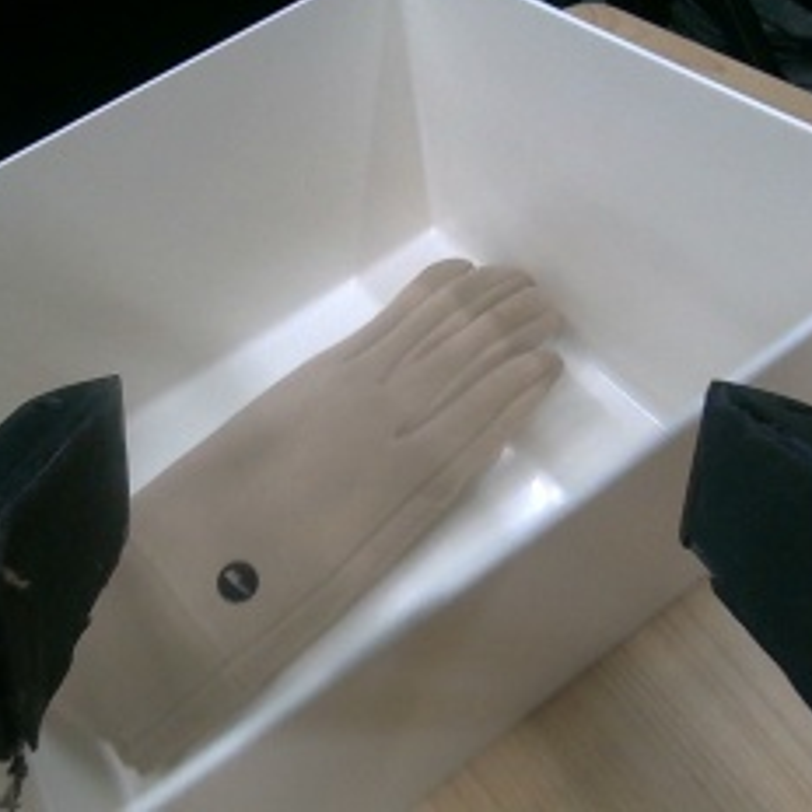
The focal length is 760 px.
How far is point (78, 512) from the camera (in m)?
0.081
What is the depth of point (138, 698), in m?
0.265
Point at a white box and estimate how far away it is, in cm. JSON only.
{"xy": [421, 124], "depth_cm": 34.1}
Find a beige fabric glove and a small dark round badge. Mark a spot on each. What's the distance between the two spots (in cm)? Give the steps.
Beige fabric glove: at (278, 519), depth ≈ 28.3 cm
Small dark round badge: at (236, 575), depth ≈ 27.8 cm
Gap in the image plane ≈ 2.5 cm
Depth gap = 28.3 - 27.8 = 0.5 cm
Straight-line distance = sqrt(gap in the image plane^2 + depth gap^2) = sqrt(2.5^2 + 0.5^2) = 2.5 cm
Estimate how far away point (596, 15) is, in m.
0.482
